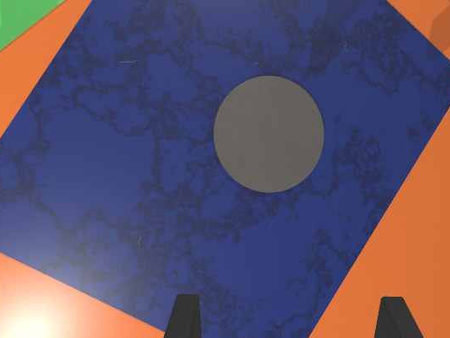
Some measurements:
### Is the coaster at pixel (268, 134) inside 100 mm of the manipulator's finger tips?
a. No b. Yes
a

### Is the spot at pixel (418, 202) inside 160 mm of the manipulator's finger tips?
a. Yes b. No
b

